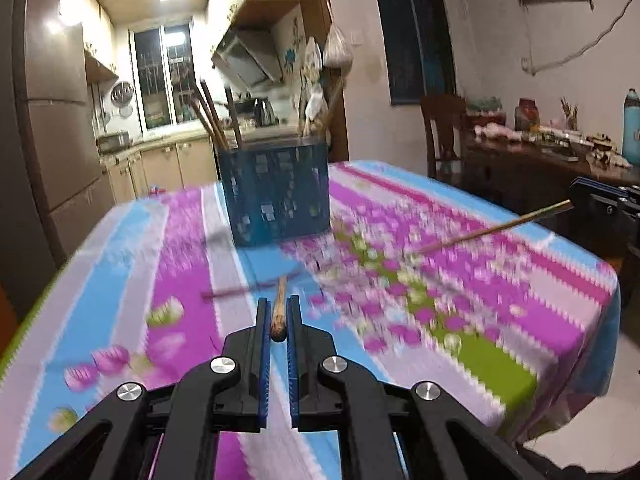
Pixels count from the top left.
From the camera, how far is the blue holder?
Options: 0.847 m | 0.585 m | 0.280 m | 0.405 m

0.405 m

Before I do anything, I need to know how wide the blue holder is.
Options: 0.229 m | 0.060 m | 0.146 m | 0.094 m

0.146 m

